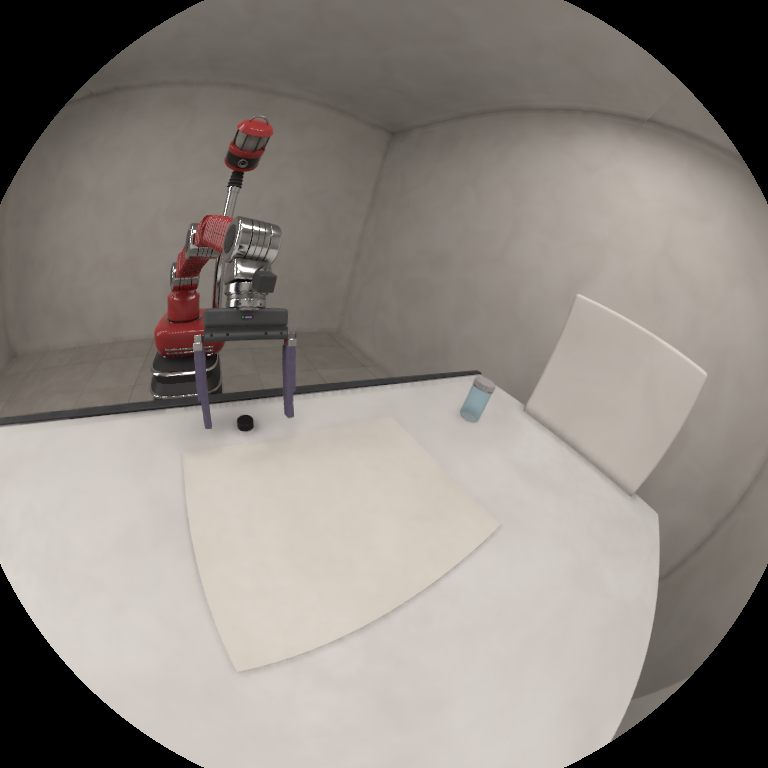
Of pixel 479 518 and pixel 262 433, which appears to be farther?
pixel 262 433

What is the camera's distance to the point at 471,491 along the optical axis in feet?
1.483

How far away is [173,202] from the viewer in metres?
1.528

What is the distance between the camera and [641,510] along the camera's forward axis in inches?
17.66

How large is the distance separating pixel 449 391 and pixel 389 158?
3.426 metres

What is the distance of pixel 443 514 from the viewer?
0.385 meters

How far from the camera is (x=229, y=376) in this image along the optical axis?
1989 millimetres

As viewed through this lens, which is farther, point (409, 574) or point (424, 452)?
point (424, 452)

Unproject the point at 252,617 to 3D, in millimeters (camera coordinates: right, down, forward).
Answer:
(-146, 260, 172)

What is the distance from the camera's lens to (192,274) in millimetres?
685

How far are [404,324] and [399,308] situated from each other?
19.5 cm

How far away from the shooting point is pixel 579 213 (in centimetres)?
108.7

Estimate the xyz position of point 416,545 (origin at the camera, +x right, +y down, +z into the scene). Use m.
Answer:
(0.048, 0.238, 0.323)

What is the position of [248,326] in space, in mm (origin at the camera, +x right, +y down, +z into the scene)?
(-196, -83, 328)

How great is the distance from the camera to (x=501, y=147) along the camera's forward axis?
1360 millimetres

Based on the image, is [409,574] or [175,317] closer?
[409,574]

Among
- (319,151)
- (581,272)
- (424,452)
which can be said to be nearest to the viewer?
(424,452)

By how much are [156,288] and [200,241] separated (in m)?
2.670

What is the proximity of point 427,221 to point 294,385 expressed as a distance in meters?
2.477

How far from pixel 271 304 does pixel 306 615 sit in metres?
3.268

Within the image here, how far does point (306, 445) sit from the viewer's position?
44.9cm

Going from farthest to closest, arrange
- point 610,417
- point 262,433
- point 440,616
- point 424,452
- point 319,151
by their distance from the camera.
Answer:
point 319,151 → point 610,417 → point 424,452 → point 262,433 → point 440,616

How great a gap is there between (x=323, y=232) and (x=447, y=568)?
3.390 meters
